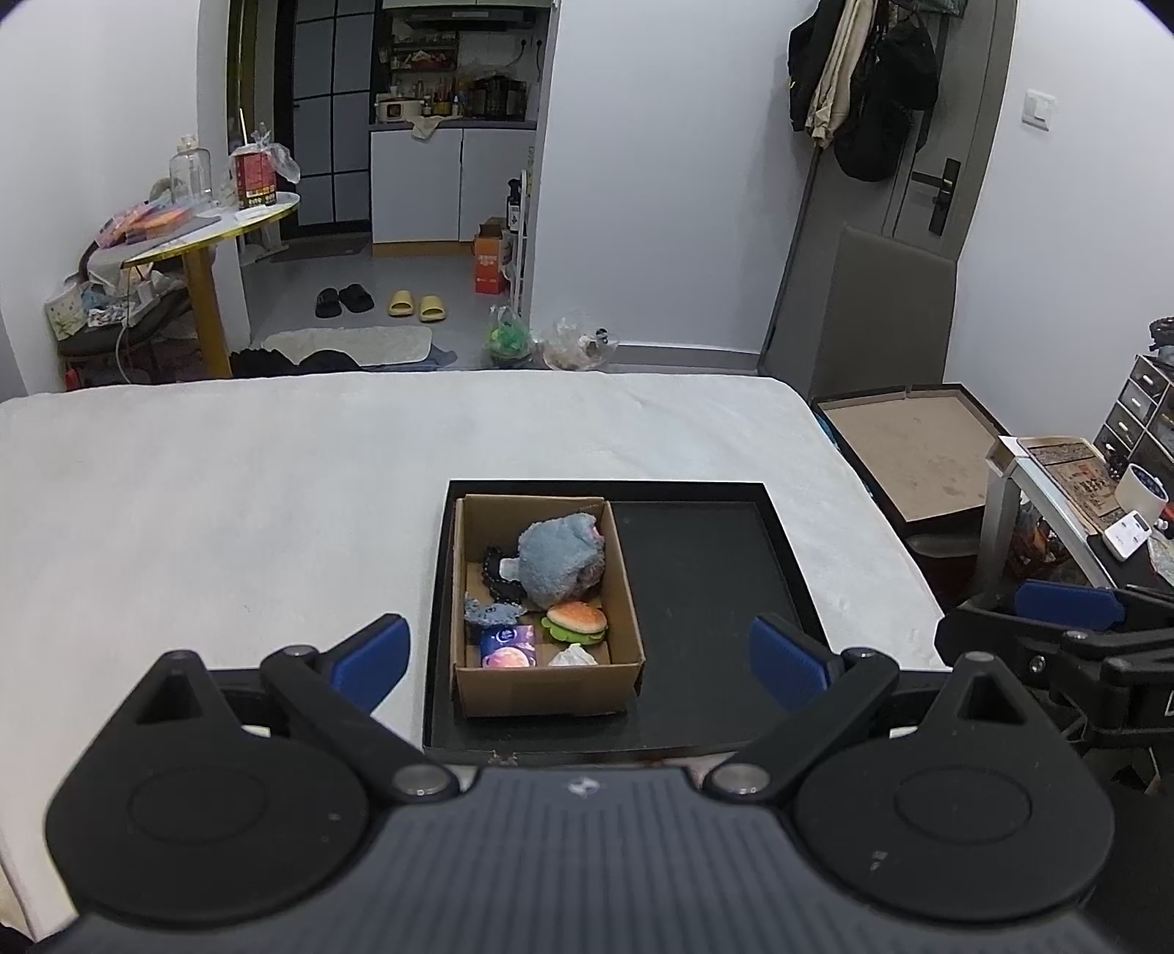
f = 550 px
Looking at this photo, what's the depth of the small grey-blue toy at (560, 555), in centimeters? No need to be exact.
About 47 cm from the camera.

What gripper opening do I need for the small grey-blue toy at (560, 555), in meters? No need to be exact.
0.08 m or so.

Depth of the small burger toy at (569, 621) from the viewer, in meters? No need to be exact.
About 0.46 m from the camera.

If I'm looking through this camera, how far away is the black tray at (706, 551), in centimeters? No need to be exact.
I'd estimate 59 cm.

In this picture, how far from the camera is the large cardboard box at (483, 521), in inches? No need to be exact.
Maybe 20 in.

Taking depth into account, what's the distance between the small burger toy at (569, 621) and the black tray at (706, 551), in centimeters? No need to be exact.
About 20 cm, straight-line.

